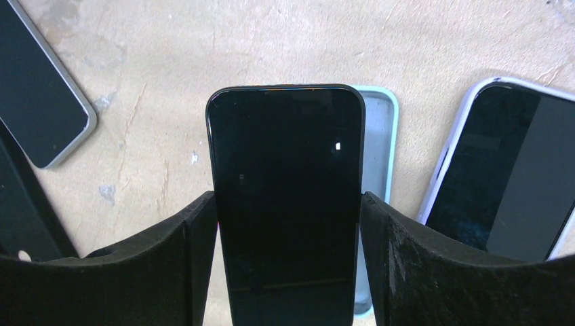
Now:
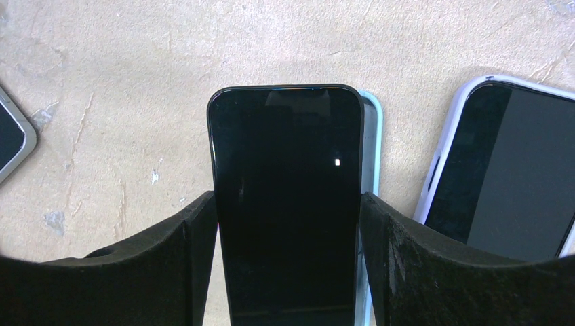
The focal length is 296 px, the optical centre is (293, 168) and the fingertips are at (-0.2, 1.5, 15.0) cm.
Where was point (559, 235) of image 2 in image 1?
[555, 225]
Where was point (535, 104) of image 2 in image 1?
[540, 104]
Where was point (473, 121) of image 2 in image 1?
[480, 117]
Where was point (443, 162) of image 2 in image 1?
[450, 154]
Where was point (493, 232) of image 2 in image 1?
[495, 219]
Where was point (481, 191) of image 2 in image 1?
[484, 180]
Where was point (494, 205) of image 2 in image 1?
[497, 194]
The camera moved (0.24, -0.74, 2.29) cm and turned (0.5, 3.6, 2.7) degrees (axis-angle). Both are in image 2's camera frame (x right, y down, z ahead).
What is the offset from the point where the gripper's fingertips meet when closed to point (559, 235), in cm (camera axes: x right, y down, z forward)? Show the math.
Same point in image 1: (555, 225)
Lens distortion: small
Corrected for the turn = (555, 225) rotated by (-0.5, -3.6, -2.7) degrees = (526, 213)
Shift in x = 526 - 559 = -33 px
Pixels from centre = 526 - 293 = 233 px
Depth = (focal length · move right - pixels from centre · move ahead) / shift = (296 · 0.24 - 233 · 2.29) / (-33) = (71.04 - 533.57) / (-33) = -462.53 / (-33) = 14.0 cm
Right of the camera ≈ 12.8 cm
Down from the camera ≈ 3.2 cm
Offset = (right, down, depth) - fingertips = (12.8, 3.2, 14.0) - (-0.2, 1.5, 15.0) = (13.0, 1.7, -1.0) cm
If I closed now, would that point be between the fingertips? no
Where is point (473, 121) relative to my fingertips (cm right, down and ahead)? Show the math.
Same point in image 1: (480, 117)
Lens distortion: small
Corrected for the turn = (480, 117) rotated by (-0.5, -3.6, -2.7) degrees = (452, 113)
Shift in x = 452 - 473 = -21 px
Pixels from centre = 452 - 293 = 159 px
Depth = (focal length · move right - pixels from centre · move ahead) / shift = (296 · 0.24 - 159 · 2.29) / (-21) = (71.04 - 364.11) / (-21) = -293.07 / (-21) = 14.0 cm
Right of the camera ≈ 8.7 cm
Down from the camera ≈ -2.2 cm
Offset = (right, down, depth) - fingertips = (8.7, -2.2, 14.0) - (-0.2, 1.5, 15.0) = (8.9, -3.7, -1.0) cm
If I closed now, would that point be between the fingertips? no
